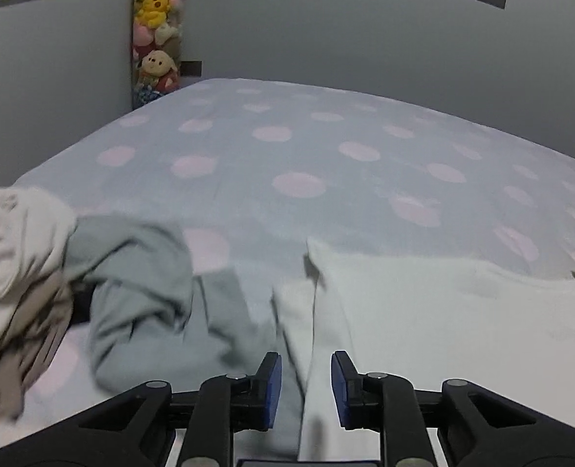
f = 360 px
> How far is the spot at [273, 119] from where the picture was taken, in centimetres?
68.1 centimeters
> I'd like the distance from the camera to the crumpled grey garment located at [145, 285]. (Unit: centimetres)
26.4 centimeters
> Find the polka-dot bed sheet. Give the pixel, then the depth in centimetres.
[331, 168], 51.2 centimeters
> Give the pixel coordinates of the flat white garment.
[478, 319]
